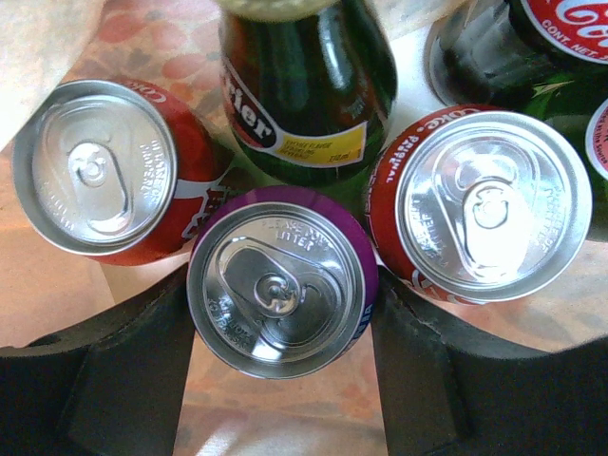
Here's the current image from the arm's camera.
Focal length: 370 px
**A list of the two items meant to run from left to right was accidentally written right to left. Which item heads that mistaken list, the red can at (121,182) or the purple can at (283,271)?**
the purple can

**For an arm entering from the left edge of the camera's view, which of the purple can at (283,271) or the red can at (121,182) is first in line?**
the red can

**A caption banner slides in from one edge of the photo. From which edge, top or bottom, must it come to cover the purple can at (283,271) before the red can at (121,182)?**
bottom

